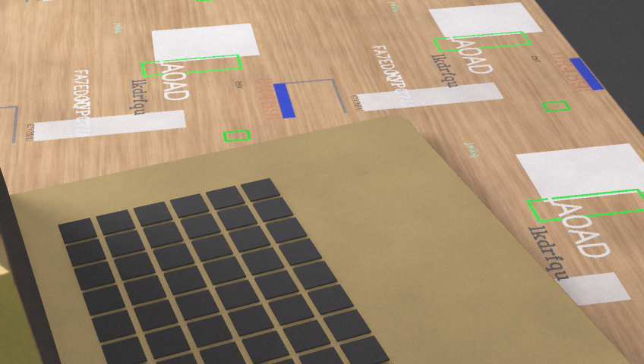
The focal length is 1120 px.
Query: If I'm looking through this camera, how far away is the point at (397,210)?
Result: 56.6 cm
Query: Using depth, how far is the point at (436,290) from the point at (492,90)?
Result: 21.6 cm
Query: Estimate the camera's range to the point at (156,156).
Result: 63.0 cm
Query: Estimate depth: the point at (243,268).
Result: 52.7 cm
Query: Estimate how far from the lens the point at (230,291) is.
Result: 51.1 cm
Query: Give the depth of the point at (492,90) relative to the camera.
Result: 69.3 cm
